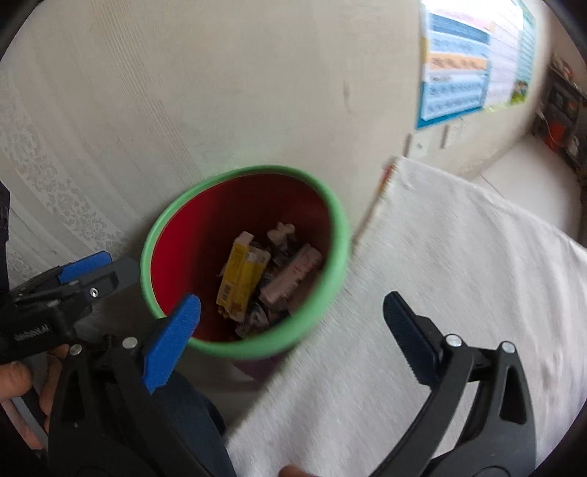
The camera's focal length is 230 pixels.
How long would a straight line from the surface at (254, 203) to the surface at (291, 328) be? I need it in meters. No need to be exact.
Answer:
~0.21 m
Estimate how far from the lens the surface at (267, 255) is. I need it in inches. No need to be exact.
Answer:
~14 in
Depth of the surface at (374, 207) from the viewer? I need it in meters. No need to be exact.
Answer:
~0.25 m
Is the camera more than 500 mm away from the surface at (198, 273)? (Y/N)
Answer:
N
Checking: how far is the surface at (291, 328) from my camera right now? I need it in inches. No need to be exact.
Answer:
~7 in
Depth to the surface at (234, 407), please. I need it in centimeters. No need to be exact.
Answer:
~50 cm
